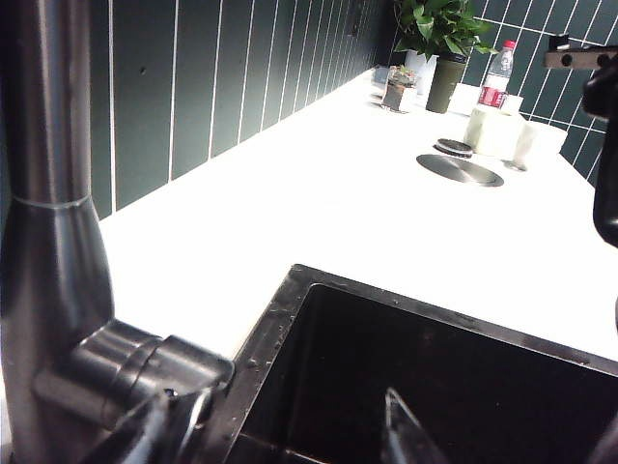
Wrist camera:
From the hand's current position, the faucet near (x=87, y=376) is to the left.
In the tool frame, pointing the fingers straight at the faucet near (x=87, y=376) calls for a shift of 75 mm left and 45 mm down.
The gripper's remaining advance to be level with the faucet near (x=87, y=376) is 50 mm.
